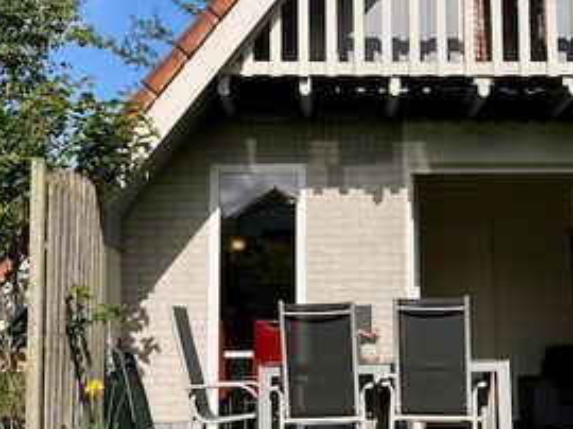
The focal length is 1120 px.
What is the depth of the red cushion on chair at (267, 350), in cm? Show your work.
Opposite edges: (259, 319), (259, 374)
Physical size ≈ 37.9 cm
Size in pixels = 374 - 319 = 55 px
Distance from the camera = focal length * physical size / size in pixels = 1120 * 37.9 / 55 = 771.8 cm
